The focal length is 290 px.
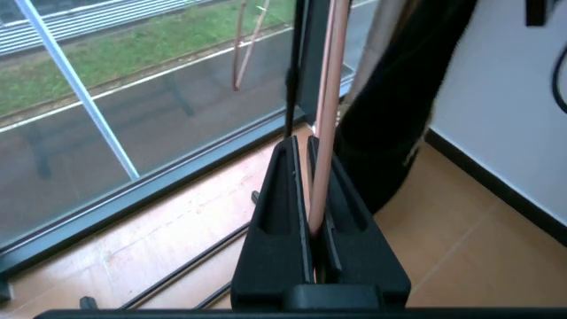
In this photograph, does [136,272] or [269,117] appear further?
[269,117]

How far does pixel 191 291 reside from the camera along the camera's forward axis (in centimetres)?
102.8

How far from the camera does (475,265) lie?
3.579ft

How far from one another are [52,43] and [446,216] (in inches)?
58.21

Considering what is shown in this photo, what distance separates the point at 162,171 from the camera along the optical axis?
4.261 feet

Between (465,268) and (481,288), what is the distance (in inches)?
3.12

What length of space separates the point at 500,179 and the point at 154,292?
4.897 feet

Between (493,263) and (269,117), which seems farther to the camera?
(269,117)

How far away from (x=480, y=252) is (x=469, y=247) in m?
0.044

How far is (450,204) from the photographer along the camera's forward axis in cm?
126.4

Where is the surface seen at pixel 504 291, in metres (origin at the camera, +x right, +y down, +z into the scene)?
(0.816, 0.482, 1.043)

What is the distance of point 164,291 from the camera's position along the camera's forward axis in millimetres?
1017

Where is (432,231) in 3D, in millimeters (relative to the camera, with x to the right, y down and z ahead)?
(618, 295, 1171)

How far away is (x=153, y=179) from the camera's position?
1.274 metres

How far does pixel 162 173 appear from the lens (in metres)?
1.295

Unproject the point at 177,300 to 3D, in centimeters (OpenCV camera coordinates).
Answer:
(-37.0, 50.2, 101.5)

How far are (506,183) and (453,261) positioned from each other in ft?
1.519

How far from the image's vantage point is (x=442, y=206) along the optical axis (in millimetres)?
1253

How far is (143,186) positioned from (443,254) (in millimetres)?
1265

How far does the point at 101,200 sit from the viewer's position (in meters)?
1.198
